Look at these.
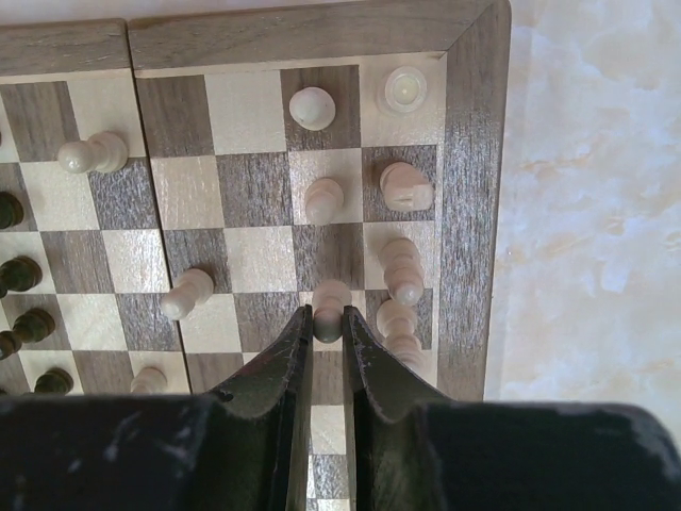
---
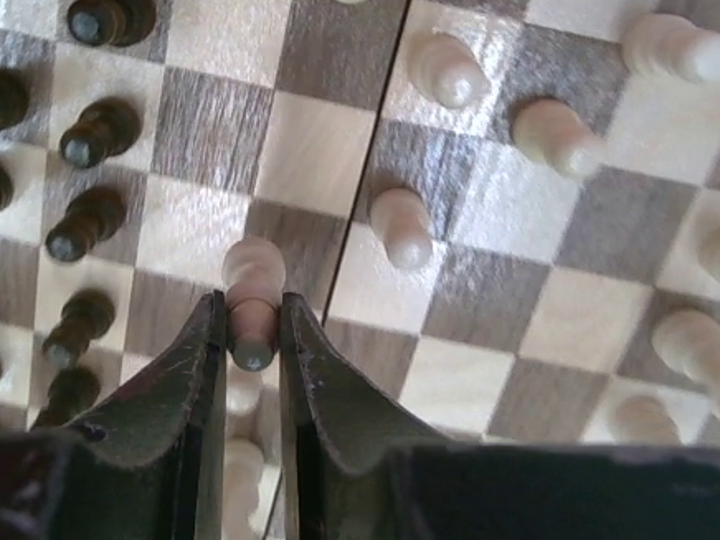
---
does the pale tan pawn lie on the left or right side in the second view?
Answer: Right
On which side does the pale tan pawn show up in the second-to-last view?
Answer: Left
